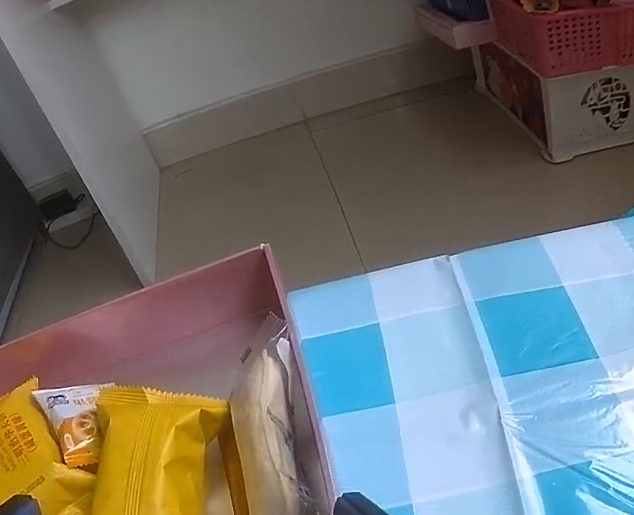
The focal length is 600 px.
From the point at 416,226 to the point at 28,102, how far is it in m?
0.780

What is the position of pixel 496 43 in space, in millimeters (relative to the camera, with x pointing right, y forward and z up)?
(338, 1031, 393)

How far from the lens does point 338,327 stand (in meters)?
0.348

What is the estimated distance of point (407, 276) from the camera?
1.203 feet

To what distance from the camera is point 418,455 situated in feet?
0.893

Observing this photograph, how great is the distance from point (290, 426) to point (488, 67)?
3.475 feet

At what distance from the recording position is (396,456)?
0.901 ft

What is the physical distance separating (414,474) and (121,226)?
0.733 m

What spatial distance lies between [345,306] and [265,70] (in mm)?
964

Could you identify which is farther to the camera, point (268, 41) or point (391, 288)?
point (268, 41)

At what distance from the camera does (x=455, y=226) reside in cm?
91.9

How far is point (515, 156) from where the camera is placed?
3.362 feet

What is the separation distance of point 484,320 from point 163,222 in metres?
0.884

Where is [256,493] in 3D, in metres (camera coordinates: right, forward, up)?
(-0.022, 0.228, -0.093)

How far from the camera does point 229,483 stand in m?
0.271

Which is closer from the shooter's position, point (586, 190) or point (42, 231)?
point (586, 190)

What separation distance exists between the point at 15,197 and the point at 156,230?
0.298 metres

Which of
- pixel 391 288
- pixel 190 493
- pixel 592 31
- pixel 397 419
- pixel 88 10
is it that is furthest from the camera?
pixel 88 10

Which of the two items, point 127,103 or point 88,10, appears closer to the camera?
point 88,10

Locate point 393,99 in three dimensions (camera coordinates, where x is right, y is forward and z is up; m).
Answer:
(0.171, 1.273, 0.339)

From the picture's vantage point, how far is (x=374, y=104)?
126.8cm

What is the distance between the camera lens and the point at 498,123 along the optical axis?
1.118 m

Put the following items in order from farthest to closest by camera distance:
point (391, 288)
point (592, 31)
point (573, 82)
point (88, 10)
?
point (88, 10) > point (573, 82) > point (592, 31) > point (391, 288)
